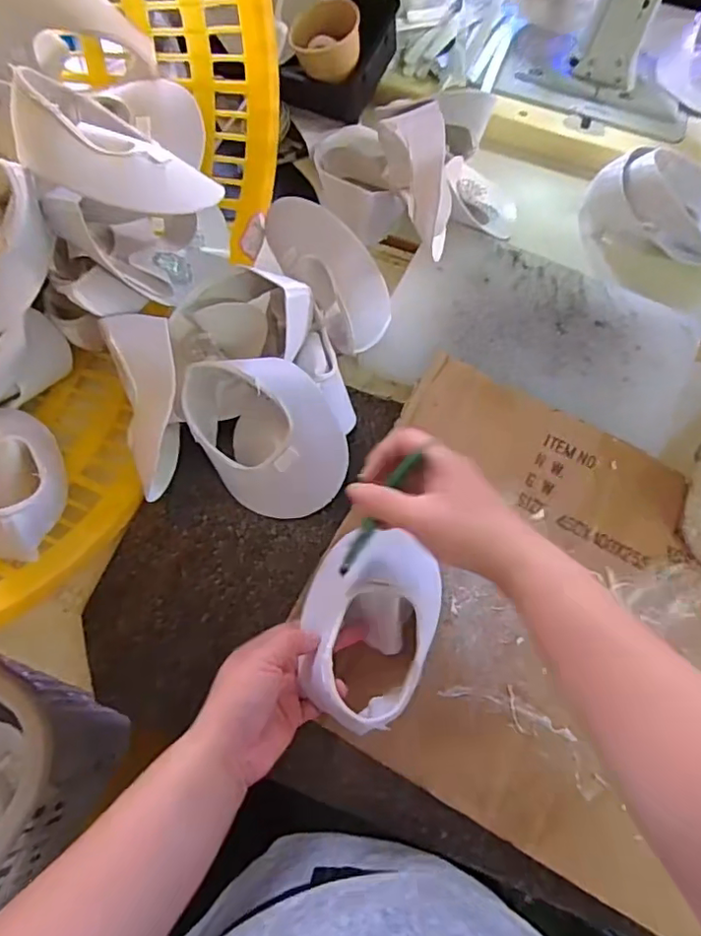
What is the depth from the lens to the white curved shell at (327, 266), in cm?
53.4
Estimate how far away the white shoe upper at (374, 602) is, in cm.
43.8
